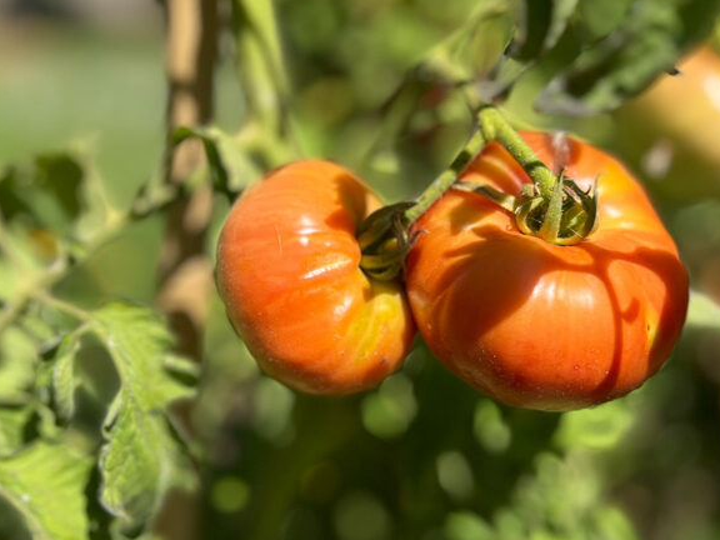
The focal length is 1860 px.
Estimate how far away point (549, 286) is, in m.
0.483
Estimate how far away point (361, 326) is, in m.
0.508
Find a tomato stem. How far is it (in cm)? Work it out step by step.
Pixel: (446, 176)
Edge pixels: (405, 223), (484, 130)
Size in the image = √((484 − 405)² + (223 − 130)²) = 122 px
Real size ≈ 3.2 cm
Depth = focal length × real size / size in the image = 1860 × 3.2 / 122 = 48.8 cm
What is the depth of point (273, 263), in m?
0.502
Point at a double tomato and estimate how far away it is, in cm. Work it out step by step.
Pixel: (456, 281)
Edge pixels: (218, 274), (686, 294)
Size in the image = √((686 − 218)² + (294 − 274)²) = 468 px
Real size ≈ 12.7 cm
Depth = focal length × real size / size in the image = 1860 × 12.7 / 468 = 50.5 cm
